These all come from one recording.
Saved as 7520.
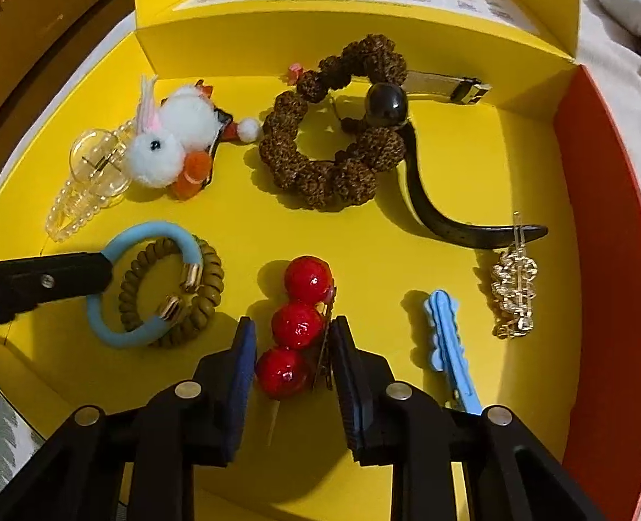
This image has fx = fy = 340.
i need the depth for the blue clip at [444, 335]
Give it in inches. 4.7 inches
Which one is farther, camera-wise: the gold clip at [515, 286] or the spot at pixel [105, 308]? the spot at pixel [105, 308]
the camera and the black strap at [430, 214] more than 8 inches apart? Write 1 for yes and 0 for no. 0
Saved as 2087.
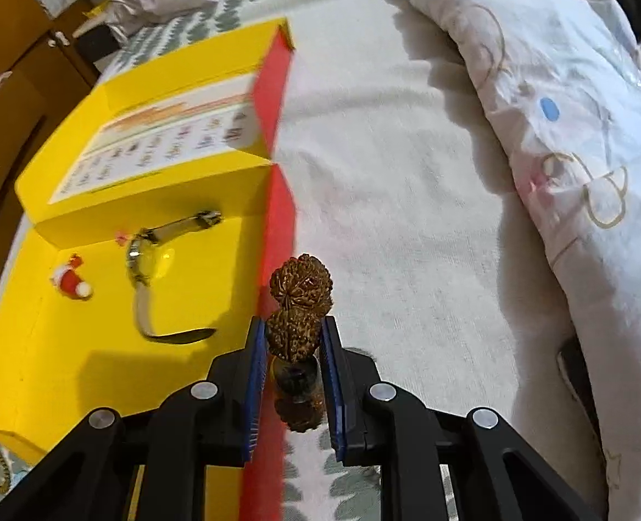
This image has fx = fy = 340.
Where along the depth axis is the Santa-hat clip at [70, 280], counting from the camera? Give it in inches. 11.0 inches
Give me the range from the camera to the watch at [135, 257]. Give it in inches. 9.7 inches
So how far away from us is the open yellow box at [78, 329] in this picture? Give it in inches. 10.7 inches
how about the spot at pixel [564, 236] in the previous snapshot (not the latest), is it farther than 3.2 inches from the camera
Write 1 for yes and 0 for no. 1
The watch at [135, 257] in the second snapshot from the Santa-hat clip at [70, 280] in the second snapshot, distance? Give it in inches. 4.5 inches
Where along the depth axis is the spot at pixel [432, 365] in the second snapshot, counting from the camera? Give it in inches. 8.1 inches
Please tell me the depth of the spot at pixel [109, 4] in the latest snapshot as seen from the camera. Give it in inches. 23.8 inches
